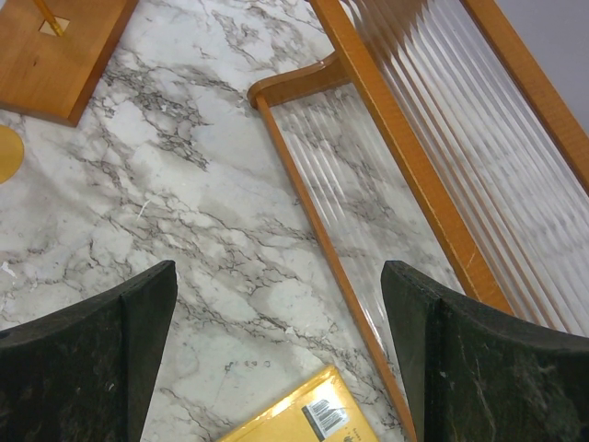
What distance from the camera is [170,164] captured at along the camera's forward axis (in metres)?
0.389

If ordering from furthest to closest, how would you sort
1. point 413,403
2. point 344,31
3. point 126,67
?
point 126,67
point 344,31
point 413,403

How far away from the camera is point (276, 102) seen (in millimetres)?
417

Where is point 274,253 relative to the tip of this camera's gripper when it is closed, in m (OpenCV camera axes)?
(-0.015, 0.014, 0.224)

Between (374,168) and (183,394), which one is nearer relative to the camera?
(183,394)

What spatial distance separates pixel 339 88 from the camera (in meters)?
0.441

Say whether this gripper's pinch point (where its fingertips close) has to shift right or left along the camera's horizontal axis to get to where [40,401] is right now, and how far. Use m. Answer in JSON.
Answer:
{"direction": "left", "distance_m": 0.041}

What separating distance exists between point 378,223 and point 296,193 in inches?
3.73

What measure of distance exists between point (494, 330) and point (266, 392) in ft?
0.982

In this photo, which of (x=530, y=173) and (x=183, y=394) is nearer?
(x=183, y=394)

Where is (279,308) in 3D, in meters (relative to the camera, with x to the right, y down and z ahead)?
(-0.017, 0.085, 0.358)

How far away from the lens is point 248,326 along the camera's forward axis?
1.147ft

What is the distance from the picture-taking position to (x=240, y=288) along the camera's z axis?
14.14 inches

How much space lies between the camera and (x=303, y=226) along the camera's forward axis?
1.266ft

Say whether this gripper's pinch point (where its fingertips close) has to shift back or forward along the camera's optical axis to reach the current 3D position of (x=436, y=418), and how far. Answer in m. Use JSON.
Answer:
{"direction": "back", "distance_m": 0.053}

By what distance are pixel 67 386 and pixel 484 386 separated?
86 mm

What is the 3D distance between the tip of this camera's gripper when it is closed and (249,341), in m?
0.222

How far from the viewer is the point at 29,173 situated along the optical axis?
0.368m

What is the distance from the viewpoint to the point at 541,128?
276 millimetres

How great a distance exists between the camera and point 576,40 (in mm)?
491

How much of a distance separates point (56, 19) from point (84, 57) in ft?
0.198

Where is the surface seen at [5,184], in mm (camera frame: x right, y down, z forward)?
(-294, -38, 362)

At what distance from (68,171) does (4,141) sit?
2.94 inches

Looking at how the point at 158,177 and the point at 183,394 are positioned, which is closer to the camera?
the point at 183,394

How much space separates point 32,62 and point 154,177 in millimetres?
180

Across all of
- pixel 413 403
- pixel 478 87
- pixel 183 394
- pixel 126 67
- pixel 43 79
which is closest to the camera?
pixel 413 403

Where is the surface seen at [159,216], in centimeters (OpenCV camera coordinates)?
(-14.0, -0.6, 37.1)
